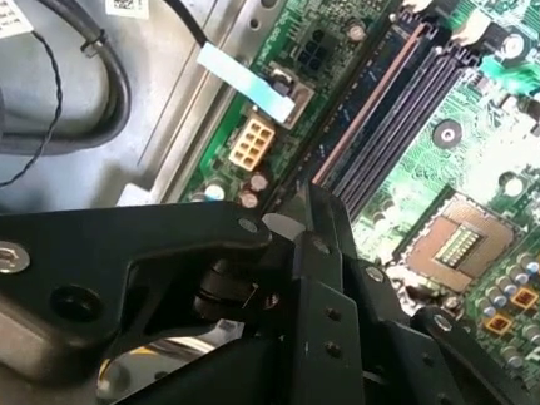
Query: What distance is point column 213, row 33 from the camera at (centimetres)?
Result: 19.3 cm from the camera.
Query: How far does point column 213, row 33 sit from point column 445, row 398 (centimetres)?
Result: About 15.7 cm.
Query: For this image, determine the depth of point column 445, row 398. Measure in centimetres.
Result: Somewhere near 8.1 cm.
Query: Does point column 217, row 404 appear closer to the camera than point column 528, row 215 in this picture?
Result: yes
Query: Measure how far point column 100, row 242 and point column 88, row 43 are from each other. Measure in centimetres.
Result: 12.3 cm or so.
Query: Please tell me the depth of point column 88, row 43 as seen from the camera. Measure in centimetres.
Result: Looks like 18.3 cm.
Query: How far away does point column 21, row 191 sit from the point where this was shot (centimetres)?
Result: Roughly 22.4 cm from the viewpoint.
